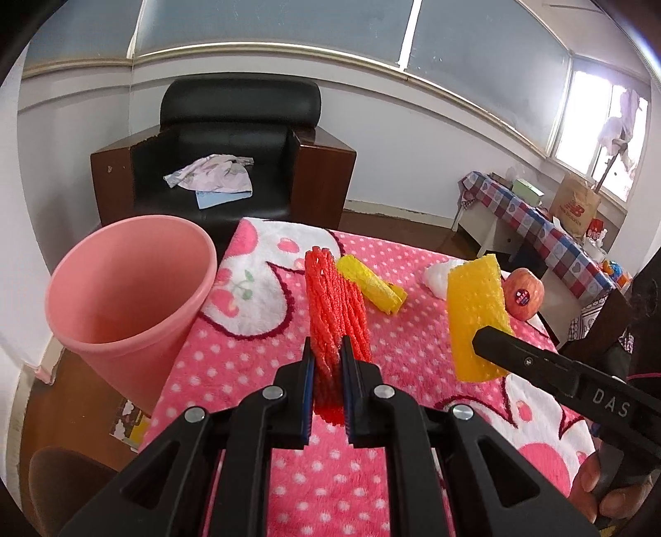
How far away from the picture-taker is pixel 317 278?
12.9 cm

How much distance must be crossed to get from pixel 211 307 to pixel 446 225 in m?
2.010

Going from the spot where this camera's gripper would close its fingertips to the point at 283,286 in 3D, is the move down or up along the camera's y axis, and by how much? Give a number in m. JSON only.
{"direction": "up", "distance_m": 0.027}

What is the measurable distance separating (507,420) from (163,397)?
330 mm

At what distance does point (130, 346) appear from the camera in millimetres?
151

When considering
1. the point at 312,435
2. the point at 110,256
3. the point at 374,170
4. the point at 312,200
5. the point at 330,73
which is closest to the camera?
the point at 312,435

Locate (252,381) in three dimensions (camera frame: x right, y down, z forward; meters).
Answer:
(-0.063, 0.084, 0.193)

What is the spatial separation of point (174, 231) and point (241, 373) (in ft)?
0.714

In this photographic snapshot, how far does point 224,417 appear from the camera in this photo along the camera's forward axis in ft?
0.235

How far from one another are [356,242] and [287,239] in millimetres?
102

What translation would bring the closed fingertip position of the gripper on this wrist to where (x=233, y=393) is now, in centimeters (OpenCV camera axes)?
(-7.6, 5.5, 4.9)

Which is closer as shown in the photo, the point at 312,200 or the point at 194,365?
the point at 194,365

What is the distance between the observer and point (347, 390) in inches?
3.27

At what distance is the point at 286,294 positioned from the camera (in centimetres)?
27.8

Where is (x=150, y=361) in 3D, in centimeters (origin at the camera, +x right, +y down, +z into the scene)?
(-16.1, 7.3, 18.0)

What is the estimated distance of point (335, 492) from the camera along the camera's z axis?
134 millimetres

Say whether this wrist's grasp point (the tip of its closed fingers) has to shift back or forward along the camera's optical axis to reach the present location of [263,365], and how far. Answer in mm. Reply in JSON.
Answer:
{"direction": "forward", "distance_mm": 77}

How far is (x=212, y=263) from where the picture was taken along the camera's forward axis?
0.796 ft

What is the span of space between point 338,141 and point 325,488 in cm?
95.3

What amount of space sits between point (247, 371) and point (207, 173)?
830 mm

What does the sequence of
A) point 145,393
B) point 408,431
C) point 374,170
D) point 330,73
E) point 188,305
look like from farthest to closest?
point 374,170, point 330,73, point 145,393, point 188,305, point 408,431

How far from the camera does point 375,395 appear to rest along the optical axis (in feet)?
0.253

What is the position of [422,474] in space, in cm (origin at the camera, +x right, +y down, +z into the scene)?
(2.3, 4.7, 4.5)

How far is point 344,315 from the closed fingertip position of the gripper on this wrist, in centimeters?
1.9

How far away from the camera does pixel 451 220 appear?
184.8 centimetres

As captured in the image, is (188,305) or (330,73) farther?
(330,73)

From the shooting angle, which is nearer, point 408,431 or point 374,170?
point 408,431
